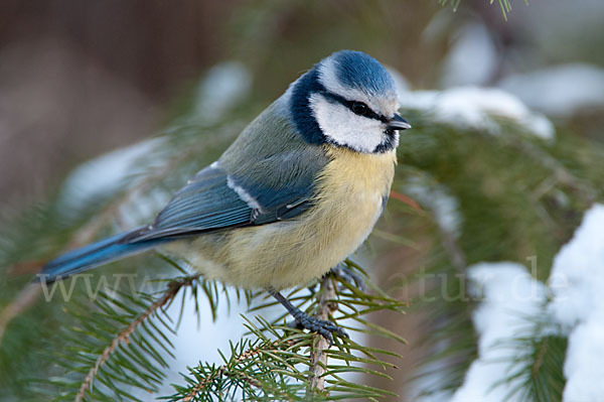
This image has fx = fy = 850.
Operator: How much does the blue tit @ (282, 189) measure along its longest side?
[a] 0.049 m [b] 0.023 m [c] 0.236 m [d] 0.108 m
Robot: d
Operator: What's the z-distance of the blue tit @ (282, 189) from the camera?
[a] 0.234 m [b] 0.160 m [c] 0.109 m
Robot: a
